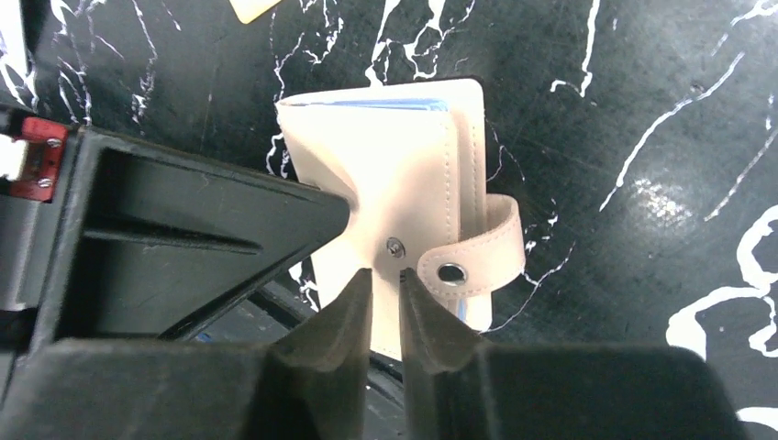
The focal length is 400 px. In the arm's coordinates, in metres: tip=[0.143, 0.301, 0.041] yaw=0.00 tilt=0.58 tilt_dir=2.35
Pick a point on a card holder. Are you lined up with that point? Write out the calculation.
Card holder: at (384, 142)
Where the gripper would land: (393, 264)
Error right in the image ≈ -0.002 m
Error up in the image ≈ 0.049 m
Image right, in the arm's axes = (cos(yaw), sin(yaw)) = (cos(0.00), sin(0.00)) = (1.000, 0.000)
Image up, in the arm's axes = (-sin(yaw), cos(yaw)) = (0.000, 1.000)
Move = error right × image right + error up × image up = -0.002 × (1.000, 0.000) + 0.049 × (0.000, 1.000) = (-0.002, 0.049) m
Target = tip + move = (0.143, 0.301) + (-0.002, 0.049) = (0.141, 0.350) m
Length of the move = √((-0.002)² + 0.049²) = 0.049 m
Lined up (within 0.02 m)? 0.049 ≥ 0.02, so no
